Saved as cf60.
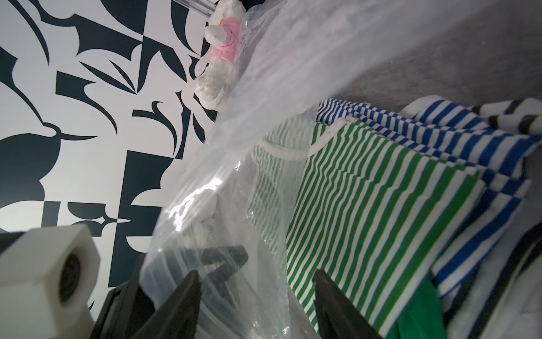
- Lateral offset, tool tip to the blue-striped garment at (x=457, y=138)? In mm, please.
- 122 mm to the right
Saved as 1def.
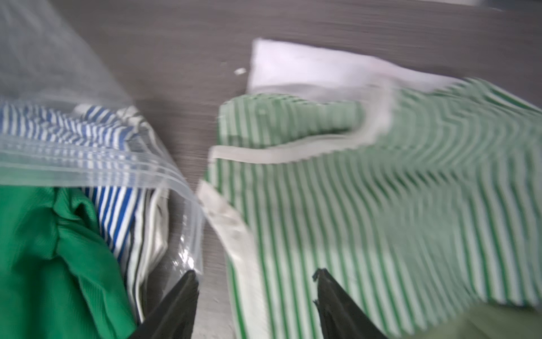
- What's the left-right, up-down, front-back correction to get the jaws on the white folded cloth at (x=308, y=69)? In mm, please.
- 41 mm to the right, 87 mm up and 146 mm forward
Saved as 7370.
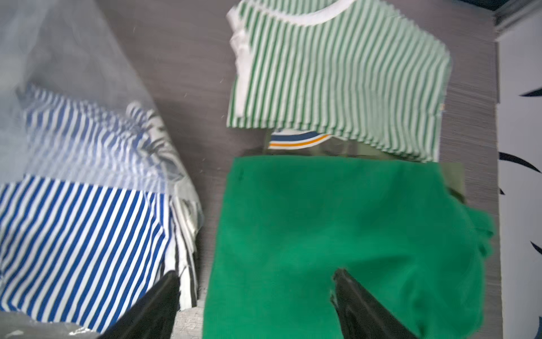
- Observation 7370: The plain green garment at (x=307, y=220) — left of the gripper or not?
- no
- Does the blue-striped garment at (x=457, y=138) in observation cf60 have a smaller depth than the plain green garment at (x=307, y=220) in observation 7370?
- yes
